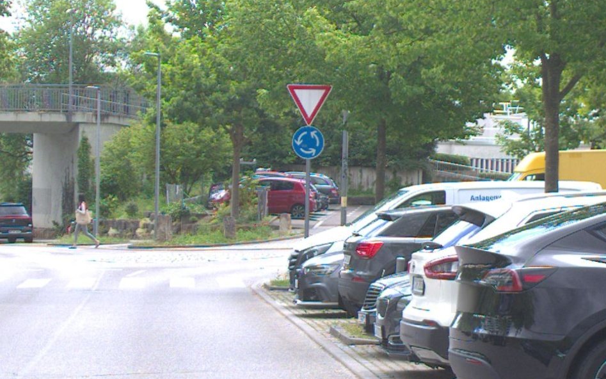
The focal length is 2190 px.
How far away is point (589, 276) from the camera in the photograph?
44.0ft

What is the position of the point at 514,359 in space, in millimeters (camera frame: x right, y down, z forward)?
(1308, 1043, 13544)

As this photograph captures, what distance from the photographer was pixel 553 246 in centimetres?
1352

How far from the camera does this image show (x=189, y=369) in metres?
20.7

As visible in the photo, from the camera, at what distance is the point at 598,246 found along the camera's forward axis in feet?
43.9

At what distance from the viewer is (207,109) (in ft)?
241

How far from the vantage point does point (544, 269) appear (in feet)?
44.2

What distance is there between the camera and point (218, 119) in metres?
73.4

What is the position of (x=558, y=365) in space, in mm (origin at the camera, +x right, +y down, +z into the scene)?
(1573, 1076, 13491)

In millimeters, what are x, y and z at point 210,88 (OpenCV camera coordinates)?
(-3254, -3492, 76711)

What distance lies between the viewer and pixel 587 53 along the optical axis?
24172 millimetres

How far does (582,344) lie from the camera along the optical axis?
13335 mm
